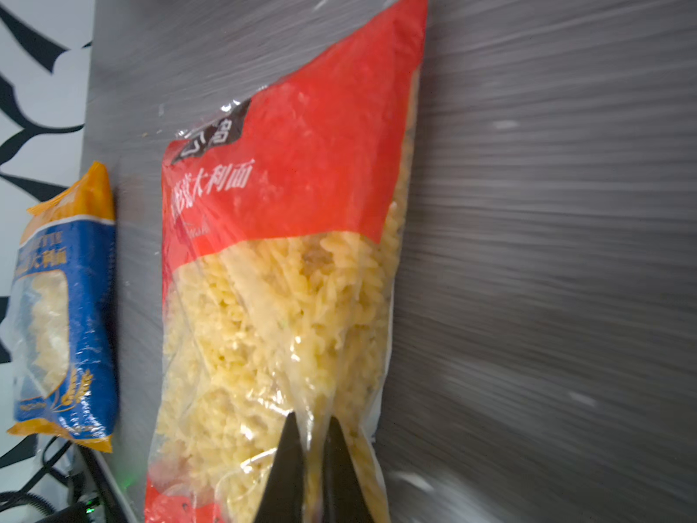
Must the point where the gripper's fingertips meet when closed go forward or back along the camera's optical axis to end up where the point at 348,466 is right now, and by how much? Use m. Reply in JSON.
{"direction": "back", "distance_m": 0.023}

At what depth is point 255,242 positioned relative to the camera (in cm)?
9.4

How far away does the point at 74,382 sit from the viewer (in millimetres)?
253

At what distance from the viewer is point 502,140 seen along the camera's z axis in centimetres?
10.5

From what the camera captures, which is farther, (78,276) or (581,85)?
(78,276)

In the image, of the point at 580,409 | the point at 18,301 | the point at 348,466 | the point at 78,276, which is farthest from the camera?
the point at 18,301

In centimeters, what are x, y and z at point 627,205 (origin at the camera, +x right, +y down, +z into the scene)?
(7.6, -1.4, 8.8)

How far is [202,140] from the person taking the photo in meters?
0.124

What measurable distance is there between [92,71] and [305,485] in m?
0.535

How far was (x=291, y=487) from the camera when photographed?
6.4 cm

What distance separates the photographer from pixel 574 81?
0.313 feet

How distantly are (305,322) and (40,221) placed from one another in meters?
0.392

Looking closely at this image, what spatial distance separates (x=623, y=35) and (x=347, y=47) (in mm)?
78

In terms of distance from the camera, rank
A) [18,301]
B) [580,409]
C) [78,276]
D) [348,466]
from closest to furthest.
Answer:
[348,466], [580,409], [78,276], [18,301]

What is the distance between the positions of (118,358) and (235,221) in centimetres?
28.4

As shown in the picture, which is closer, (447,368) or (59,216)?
(447,368)

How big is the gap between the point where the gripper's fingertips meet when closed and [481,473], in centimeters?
5.8

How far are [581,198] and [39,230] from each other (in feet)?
1.452

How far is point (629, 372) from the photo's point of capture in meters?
0.086

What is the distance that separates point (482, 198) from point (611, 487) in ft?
0.277

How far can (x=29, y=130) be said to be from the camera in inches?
14.97

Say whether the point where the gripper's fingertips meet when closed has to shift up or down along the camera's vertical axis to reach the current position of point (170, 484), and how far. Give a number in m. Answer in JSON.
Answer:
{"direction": "down", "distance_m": 0.044}

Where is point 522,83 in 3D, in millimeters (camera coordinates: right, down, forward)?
(56, -55, 102)

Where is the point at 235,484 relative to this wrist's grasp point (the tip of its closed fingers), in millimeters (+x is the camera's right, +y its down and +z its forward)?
(-28, 20, 2)

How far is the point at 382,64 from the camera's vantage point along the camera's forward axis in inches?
3.63

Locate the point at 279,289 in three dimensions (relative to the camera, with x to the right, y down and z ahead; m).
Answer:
(-0.021, 0.008, 0.088)

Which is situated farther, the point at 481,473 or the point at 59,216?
the point at 59,216
